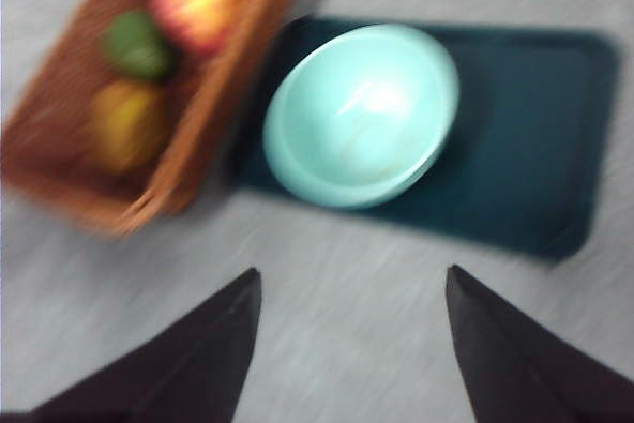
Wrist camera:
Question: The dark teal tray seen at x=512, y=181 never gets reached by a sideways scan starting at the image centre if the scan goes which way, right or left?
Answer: left

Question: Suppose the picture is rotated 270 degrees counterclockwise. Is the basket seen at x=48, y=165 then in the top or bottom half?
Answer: top

